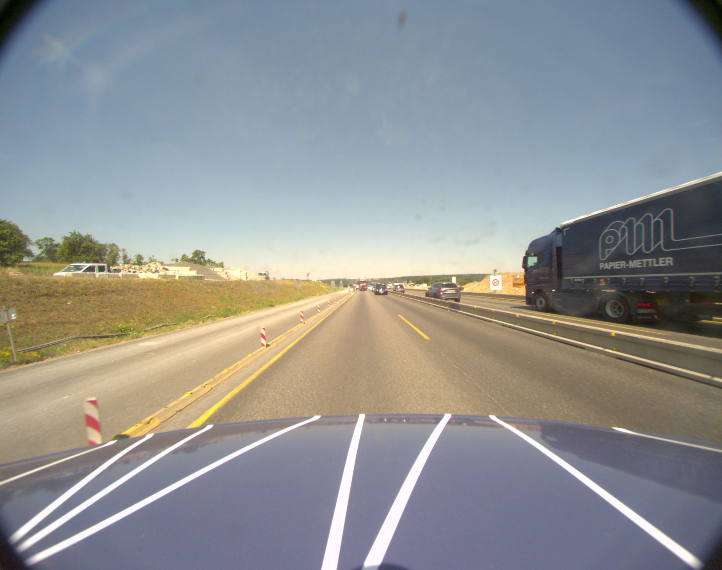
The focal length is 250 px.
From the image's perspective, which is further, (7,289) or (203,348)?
(7,289)

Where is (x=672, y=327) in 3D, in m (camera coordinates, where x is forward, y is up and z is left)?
(7.28, -1.13, -8.89)

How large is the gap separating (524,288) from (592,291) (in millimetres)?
21425

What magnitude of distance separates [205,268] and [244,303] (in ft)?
105

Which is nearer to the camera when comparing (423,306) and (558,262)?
(558,262)

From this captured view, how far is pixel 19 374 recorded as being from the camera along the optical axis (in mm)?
5681

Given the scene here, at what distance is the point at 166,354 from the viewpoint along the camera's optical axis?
678 cm

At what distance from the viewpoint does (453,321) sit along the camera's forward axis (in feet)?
35.6

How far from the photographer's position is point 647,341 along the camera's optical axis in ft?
22.3

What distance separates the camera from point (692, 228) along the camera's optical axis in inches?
259

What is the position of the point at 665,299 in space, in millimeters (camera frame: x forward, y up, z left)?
(7505, -337, -8958)

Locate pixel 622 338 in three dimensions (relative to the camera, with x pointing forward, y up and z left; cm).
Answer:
(710, -142, -727)

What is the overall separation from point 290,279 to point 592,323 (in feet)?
175

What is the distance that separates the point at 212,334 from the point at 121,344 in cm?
288

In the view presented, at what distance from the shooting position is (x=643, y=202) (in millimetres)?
7699

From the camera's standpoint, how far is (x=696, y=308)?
7082mm

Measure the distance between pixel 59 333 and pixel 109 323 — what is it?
6.29 feet

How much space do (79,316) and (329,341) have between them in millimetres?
11552

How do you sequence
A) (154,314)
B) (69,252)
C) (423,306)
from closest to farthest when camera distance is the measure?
(154,314) < (423,306) < (69,252)

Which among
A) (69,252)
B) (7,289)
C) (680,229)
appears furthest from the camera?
(69,252)

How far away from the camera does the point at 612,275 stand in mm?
8751

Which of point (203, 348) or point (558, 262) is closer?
point (203, 348)

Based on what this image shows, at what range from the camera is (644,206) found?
764 cm
